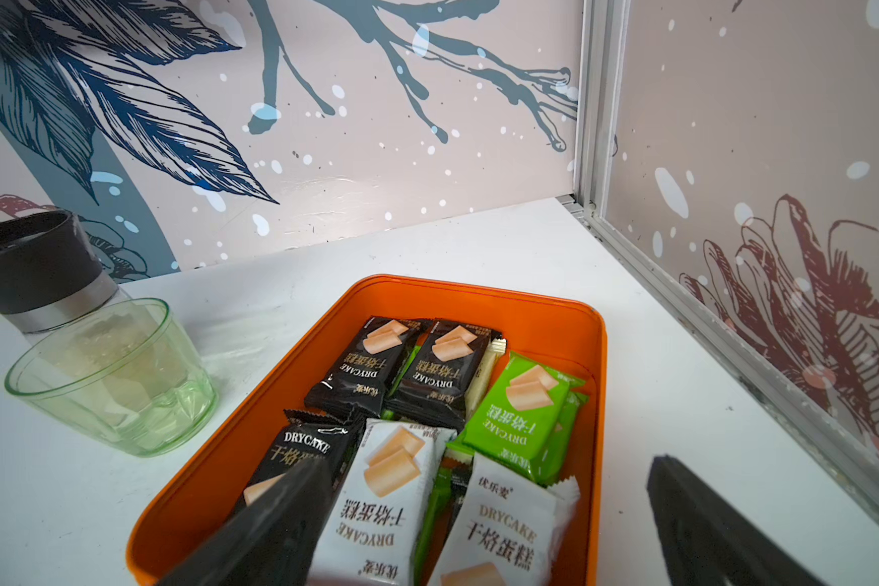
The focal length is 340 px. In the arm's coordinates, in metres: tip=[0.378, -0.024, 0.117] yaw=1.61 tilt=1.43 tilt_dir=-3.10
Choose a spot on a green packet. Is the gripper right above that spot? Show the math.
Green packet: pixel (512, 425)
Where the gripper would land: (494, 575)
Gap right in the image ≈ 0.011 m
Gap up in the image ≈ 0.063 m
Image right, in the arm's axes = (cos(yaw), sin(yaw)) = (cos(1.61), sin(1.61)) = (-0.039, 0.999)
Image up, in the arm's axes = (-sin(yaw), cos(yaw)) = (-0.999, -0.039)
Move = gap right × image right + gap up × image up = 0.011 × (-0.039, 0.999) + 0.063 × (-0.999, -0.039) = (-0.063, 0.009) m
New position = tip + move = (0.378, -0.024) + (-0.063, 0.009) = (0.315, -0.015) m
Length of the move = √((-0.063)² + 0.009²) = 0.064 m
Lined up (within 0.02 m)? 0.064 ≥ 0.02, so no
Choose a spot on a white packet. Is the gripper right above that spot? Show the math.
White packet: pixel (508, 530)
Where the gripper would land: (494, 575)
Gap right in the image ≈ 0.007 m
Gap up in the image ≈ 0.014 m
Image right, in the arm's axes = (cos(yaw), sin(yaw)) = (cos(1.61), sin(1.61)) = (-0.039, 0.999)
Image up, in the arm's axes = (-sin(yaw), cos(yaw)) = (-0.999, -0.039)
Move = gap right × image right + gap up × image up = 0.007 × (-0.039, 0.999) + 0.014 × (-0.999, -0.039) = (-0.014, 0.006) m
New position = tip + move = (0.378, -0.024) + (-0.014, 0.006) = (0.364, -0.018) m
Length of the move = √((-0.014)² + 0.006²) = 0.015 m
Lined up (within 0.02 m)? 0.015 < 0.02, so yes
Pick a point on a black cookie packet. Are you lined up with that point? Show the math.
Black cookie packet: pixel (317, 436)
Where the gripper would land: (494, 575)
Gap right in the image ≈ -0.100 m
Gap up in the image ≈ 0.062 m
Image right, in the arm's axes = (cos(yaw), sin(yaw)) = (cos(1.61), sin(1.61)) = (-0.039, 0.999)
Image up, in the arm's axes = (-sin(yaw), cos(yaw)) = (-0.999, -0.039)
Move = gap right × image right + gap up × image up = -0.100 × (-0.039, 0.999) + 0.062 × (-0.999, -0.039) = (-0.058, -0.102) m
New position = tip + move = (0.378, -0.024) + (-0.058, -0.102) = (0.320, -0.126) m
Length of the move = √((-0.058)² + (-0.102)²) = 0.117 m
Lined up (within 0.02 m)? 0.117 ≥ 0.02, so no
